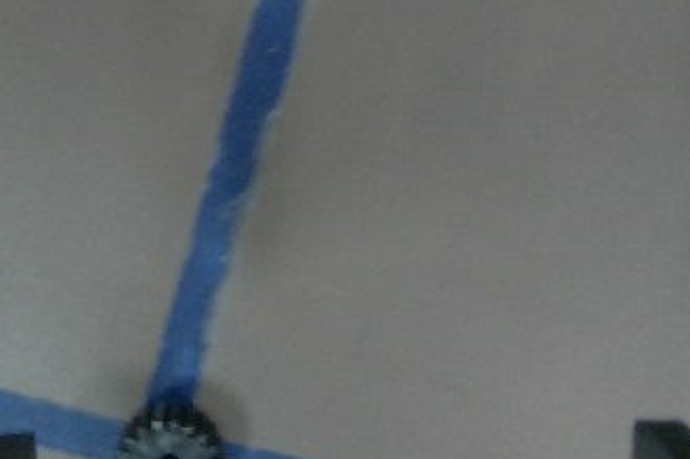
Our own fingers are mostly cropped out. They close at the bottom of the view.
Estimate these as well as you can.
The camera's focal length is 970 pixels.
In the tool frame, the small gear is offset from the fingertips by 3 cm to the left, 2 cm down and 4 cm forward.
